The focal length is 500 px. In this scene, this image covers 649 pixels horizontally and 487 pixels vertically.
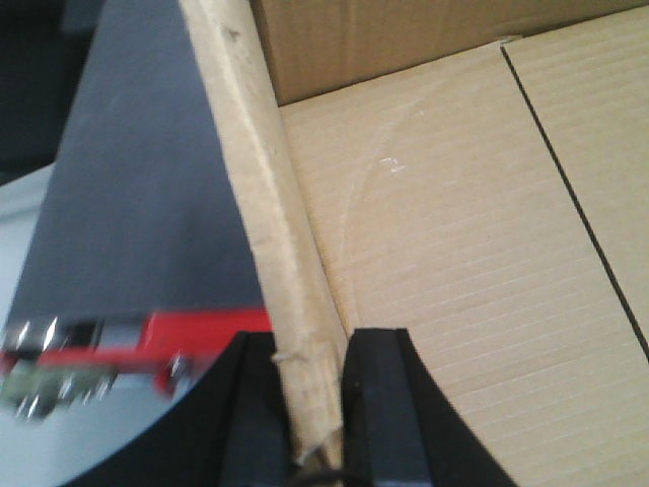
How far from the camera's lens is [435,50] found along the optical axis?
30.7 centimetres

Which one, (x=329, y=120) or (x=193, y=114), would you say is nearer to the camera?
(x=329, y=120)

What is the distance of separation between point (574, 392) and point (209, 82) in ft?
0.80

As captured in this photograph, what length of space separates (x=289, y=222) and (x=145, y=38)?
0.70 m

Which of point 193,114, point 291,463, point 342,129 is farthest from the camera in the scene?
point 193,114

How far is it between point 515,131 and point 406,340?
24.4cm

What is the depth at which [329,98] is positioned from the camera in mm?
316

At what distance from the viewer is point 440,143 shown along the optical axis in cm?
30.5

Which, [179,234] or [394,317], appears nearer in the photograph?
[394,317]

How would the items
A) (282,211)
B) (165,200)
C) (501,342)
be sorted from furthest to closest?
(165,200), (501,342), (282,211)

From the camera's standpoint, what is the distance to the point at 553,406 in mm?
255

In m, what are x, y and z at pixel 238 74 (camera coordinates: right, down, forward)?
(-0.016, -0.032, 0.107)

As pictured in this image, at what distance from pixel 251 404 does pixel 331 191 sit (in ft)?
0.72

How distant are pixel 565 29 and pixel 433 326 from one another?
21.3cm

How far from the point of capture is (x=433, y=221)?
0.952 feet

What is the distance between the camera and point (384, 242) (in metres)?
0.29

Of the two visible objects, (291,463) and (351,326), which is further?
(351,326)

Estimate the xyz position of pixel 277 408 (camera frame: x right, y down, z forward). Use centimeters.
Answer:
(-0.6, 3.1, 8.4)

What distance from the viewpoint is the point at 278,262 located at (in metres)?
0.10

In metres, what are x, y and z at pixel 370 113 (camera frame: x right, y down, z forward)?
(0.035, -0.068, 0.312)

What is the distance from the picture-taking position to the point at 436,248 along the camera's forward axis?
285mm

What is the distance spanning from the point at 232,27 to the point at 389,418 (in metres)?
0.09

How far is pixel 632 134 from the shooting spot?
300 mm
